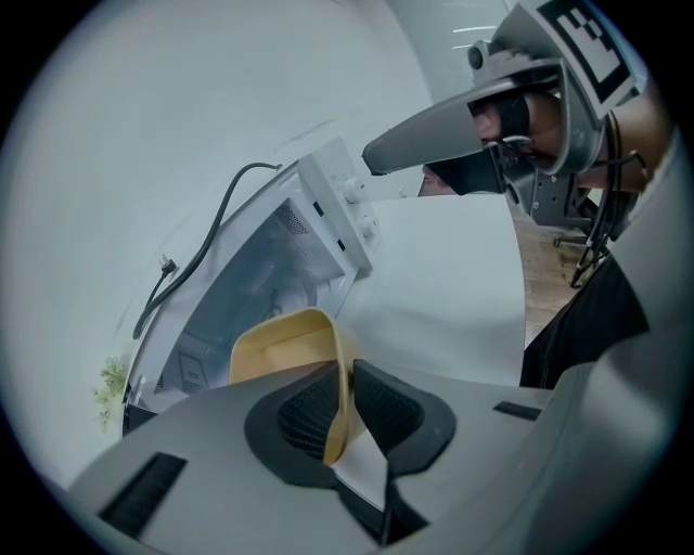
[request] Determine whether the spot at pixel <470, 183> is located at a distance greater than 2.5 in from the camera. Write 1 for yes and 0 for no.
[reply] 1
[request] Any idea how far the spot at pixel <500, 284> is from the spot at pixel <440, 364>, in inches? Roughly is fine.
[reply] About 7 in
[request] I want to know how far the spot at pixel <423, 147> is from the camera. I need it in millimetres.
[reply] About 88 mm
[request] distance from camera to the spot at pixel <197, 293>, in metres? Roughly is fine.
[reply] About 0.13 m
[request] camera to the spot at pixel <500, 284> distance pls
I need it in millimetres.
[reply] About 225 mm
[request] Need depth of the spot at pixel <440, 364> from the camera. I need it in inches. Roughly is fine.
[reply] About 8 in
